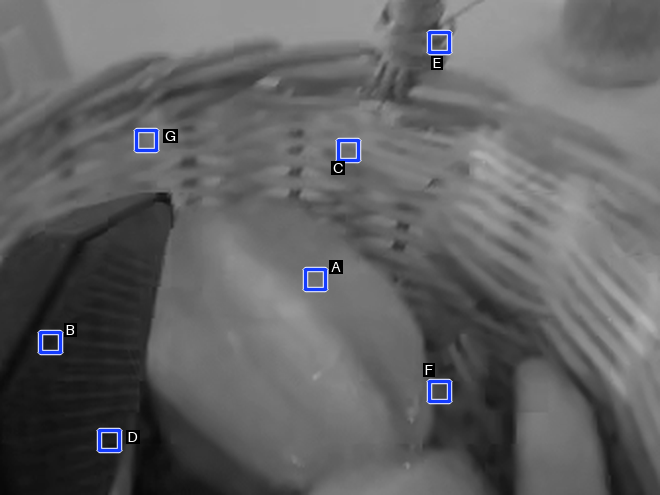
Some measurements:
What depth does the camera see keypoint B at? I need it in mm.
About 70 millimetres.
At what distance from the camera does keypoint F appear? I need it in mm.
About 238 millimetres.
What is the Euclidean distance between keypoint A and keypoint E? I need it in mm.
About 68 millimetres.
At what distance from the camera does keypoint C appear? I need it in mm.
About 222 millimetres.
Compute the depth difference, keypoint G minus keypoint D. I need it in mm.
About 127 millimetres.
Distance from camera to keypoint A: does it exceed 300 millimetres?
No.
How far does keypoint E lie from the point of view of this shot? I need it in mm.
About 187 millimetres.
